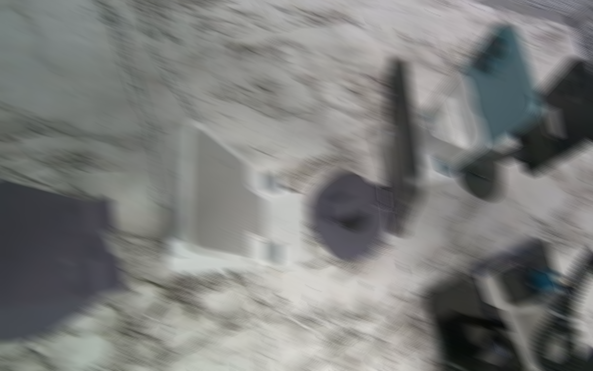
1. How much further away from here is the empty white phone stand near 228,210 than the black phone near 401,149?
5.8 cm
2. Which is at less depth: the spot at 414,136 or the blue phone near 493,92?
The spot at 414,136
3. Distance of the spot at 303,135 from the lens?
34.5 cm
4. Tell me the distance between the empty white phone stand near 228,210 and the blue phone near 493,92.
21.1 cm
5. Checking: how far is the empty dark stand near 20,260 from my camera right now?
19.5 cm
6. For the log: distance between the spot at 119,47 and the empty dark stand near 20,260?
18.7 cm
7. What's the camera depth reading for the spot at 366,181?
34.9 cm
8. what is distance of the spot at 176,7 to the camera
34.5 cm
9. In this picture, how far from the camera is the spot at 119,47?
32.0 cm
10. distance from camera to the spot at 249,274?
29.3 cm
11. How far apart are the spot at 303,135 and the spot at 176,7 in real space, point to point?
15.1 cm
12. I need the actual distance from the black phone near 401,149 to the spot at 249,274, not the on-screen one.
18.7 cm
